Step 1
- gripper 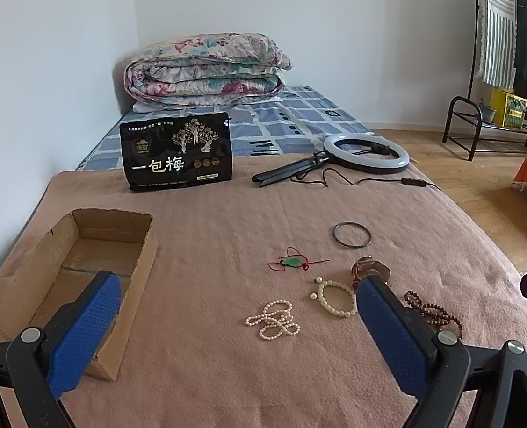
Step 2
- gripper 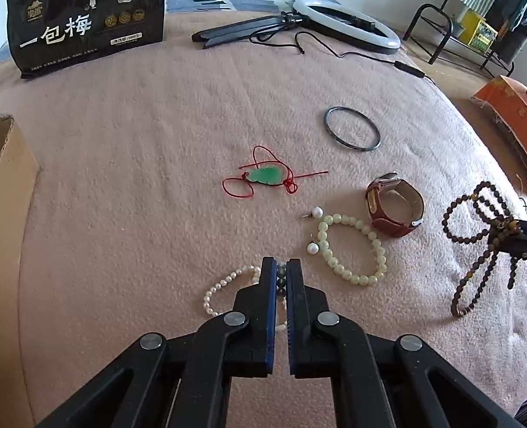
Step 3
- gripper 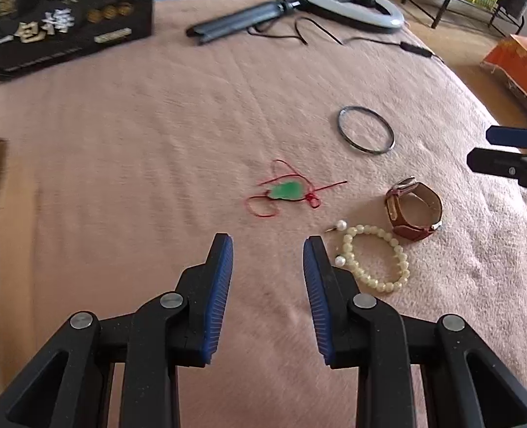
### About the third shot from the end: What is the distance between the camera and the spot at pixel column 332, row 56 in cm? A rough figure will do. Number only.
158

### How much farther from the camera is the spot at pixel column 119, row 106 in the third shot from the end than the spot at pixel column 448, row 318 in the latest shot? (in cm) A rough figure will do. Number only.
103

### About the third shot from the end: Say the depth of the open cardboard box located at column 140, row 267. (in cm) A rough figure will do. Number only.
35

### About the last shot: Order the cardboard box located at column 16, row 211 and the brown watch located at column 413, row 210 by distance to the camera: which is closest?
cardboard box

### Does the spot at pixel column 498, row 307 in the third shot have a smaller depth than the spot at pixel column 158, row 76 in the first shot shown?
yes

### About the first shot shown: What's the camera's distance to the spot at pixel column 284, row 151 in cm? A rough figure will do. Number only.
79

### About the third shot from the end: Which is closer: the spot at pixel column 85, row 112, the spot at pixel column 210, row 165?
spot at pixel column 210, row 165

